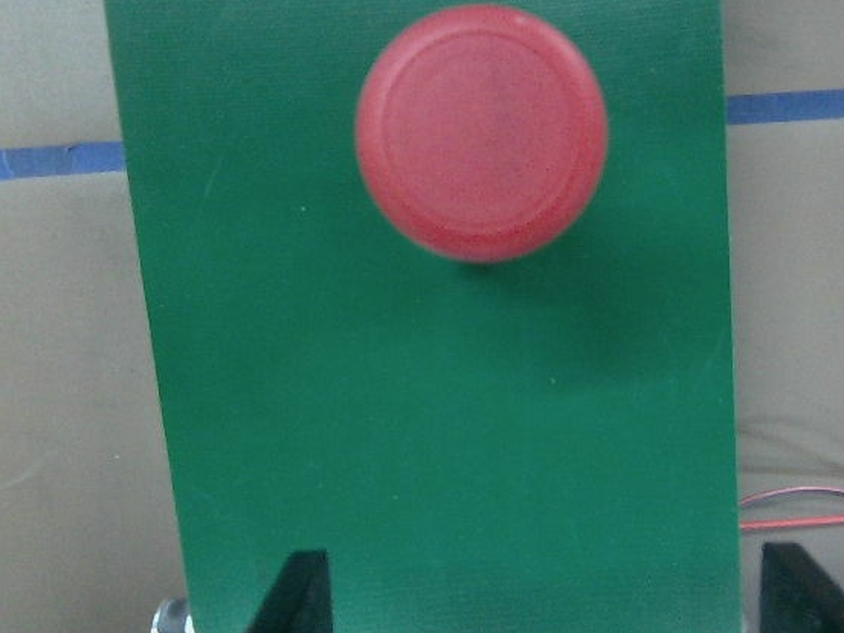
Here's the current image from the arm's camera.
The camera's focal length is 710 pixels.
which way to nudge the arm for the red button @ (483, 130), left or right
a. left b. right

a

